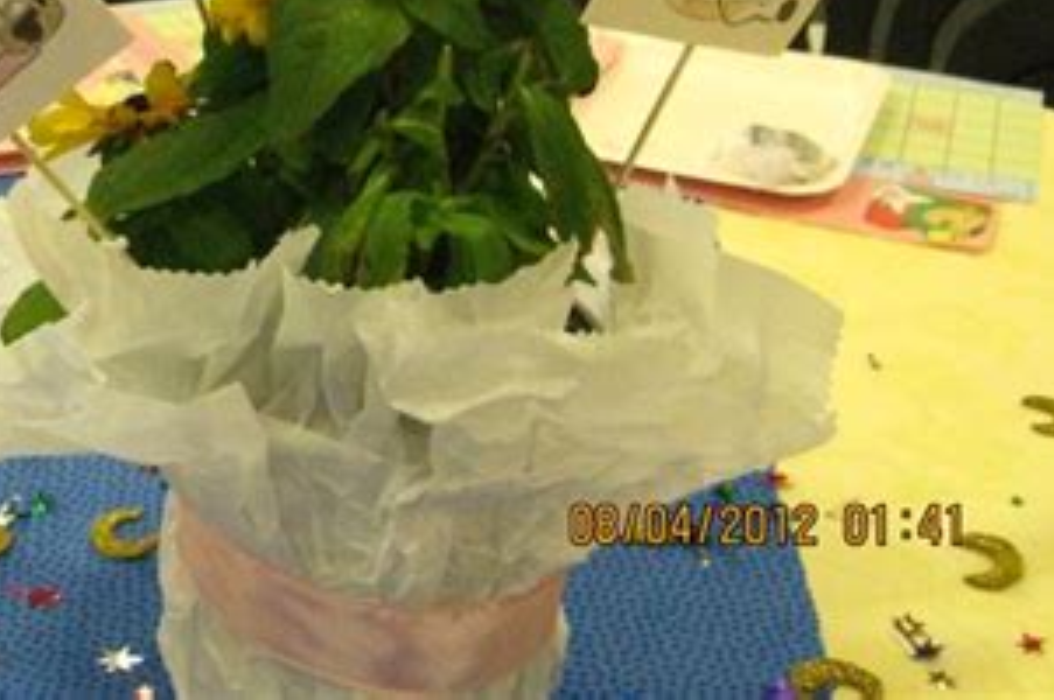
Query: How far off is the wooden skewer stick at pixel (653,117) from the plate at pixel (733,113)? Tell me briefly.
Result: ~0.5m
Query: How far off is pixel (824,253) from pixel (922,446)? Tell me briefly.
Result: ~0.2m
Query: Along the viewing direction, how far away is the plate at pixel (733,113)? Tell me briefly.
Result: Depth: 1.7m.
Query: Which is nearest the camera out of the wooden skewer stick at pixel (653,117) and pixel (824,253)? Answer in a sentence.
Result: The wooden skewer stick at pixel (653,117) is closest.
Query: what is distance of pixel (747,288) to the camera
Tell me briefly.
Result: Somewhere near 1.1m.
